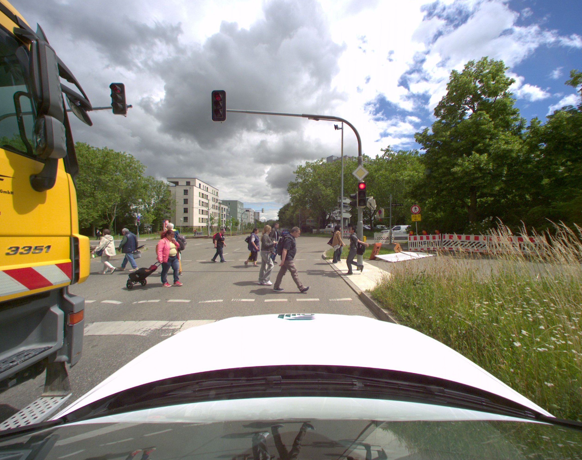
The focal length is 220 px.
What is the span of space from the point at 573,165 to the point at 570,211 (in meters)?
3.22

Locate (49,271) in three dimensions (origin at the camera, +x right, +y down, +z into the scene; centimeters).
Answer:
(-164, 28, 155)

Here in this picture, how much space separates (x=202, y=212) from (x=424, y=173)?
76129mm

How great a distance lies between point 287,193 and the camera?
45643 millimetres

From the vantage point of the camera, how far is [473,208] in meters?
15.1

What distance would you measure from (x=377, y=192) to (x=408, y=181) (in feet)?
47.4

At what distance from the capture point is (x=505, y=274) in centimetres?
345

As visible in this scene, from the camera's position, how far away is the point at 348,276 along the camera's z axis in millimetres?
6964

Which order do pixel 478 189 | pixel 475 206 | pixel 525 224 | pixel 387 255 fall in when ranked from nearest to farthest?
1. pixel 387 255
2. pixel 525 224
3. pixel 478 189
4. pixel 475 206

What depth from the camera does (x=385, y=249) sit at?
14.8 meters

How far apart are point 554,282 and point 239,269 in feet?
25.7

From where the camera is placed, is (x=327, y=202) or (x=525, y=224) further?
(x=327, y=202)

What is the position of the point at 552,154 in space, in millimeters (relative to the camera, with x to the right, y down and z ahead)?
(12779, -3611, 10832)

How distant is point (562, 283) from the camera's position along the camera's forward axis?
322 centimetres

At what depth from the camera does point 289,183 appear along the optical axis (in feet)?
149

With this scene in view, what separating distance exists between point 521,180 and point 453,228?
6.66 meters

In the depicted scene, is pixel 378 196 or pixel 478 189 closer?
pixel 478 189

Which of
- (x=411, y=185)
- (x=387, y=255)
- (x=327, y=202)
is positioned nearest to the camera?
(x=387, y=255)

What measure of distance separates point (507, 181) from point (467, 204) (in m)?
6.45

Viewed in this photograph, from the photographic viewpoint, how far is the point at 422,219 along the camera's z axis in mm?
18004

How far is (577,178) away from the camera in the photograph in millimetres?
10267

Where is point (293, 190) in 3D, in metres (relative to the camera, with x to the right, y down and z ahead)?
(0.37, -7.08, 41.19)

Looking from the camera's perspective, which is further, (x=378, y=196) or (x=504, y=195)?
(x=378, y=196)
